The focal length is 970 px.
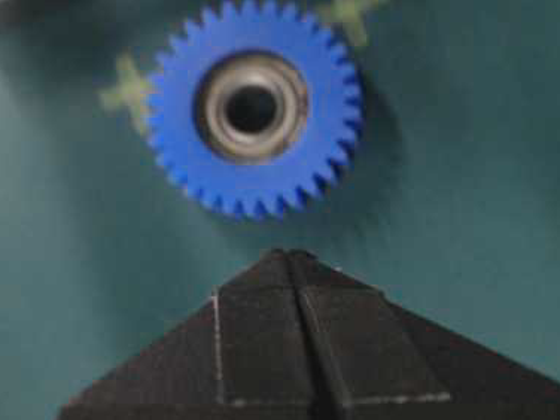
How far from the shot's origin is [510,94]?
0.289 meters

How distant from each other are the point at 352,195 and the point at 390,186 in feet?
0.038

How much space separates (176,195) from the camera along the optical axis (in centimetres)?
29.9

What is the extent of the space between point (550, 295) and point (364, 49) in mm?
91

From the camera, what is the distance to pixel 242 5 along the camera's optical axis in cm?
30.4

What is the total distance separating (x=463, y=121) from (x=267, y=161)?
60 millimetres

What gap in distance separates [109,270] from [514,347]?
4.88 inches

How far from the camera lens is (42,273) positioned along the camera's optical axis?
0.994ft

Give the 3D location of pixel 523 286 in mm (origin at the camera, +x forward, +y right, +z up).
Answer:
(283, 70, -22)

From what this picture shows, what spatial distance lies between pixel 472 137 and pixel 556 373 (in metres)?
0.072

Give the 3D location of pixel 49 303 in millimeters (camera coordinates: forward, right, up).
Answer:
(302, -73, -29)

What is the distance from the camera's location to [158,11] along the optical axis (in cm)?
30.7

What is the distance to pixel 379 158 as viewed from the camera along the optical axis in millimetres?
292

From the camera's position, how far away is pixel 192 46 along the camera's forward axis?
0.287 m

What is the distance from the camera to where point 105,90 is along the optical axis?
306 millimetres

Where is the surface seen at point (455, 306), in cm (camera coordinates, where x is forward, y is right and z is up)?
(28.5, 5.1, -2.8)

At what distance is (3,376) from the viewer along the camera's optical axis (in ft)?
0.990

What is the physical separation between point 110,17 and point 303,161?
0.274ft
